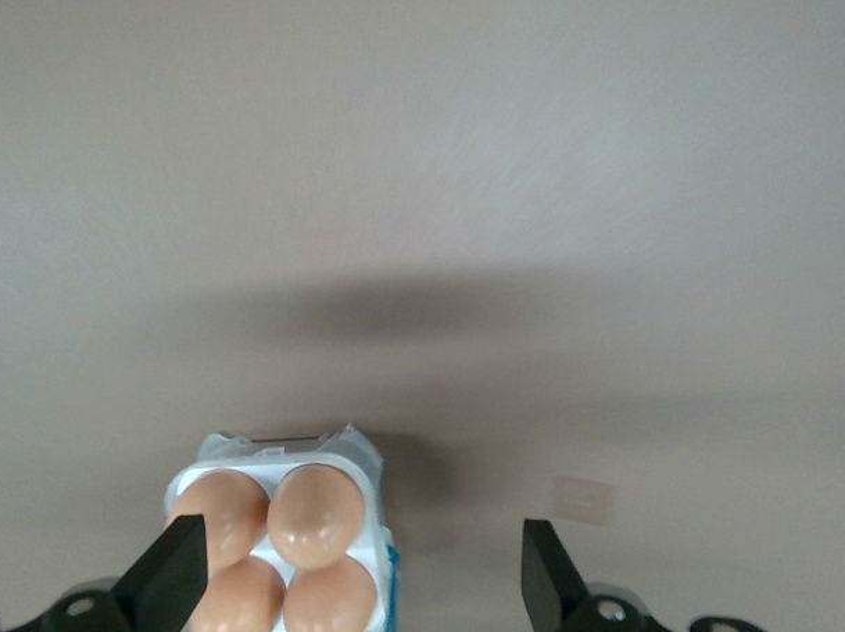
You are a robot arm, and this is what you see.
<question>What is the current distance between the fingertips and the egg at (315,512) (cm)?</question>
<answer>7.6 centimetres.</answer>
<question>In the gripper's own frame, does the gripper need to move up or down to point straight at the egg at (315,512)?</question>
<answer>Down.</answer>
